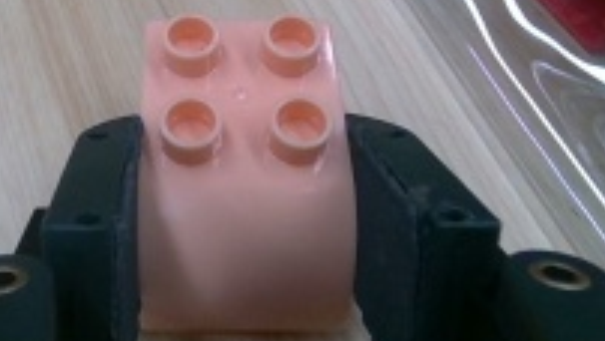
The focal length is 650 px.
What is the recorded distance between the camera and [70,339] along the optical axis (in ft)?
0.222

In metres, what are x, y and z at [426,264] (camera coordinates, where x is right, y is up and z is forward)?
(0.012, -0.010, 0.071)

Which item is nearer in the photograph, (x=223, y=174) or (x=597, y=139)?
(x=223, y=174)

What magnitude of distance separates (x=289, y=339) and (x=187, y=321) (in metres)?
0.021

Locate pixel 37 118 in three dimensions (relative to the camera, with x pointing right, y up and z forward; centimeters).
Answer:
(-5.1, 1.0, 12.0)

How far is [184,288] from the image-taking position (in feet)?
0.269

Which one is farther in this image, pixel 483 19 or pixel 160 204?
pixel 483 19

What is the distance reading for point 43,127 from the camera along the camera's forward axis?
0.119 m

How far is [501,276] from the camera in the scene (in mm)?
71

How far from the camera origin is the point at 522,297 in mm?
67

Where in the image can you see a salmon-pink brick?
(244, 174)

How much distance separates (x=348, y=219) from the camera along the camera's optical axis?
84mm

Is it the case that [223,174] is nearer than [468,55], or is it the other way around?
[223,174]

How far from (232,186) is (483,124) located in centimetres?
7.1

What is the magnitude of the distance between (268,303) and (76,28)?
0.079 meters

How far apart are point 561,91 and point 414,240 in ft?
0.279

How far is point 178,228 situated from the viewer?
3.18 inches

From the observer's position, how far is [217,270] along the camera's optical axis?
8.1 cm
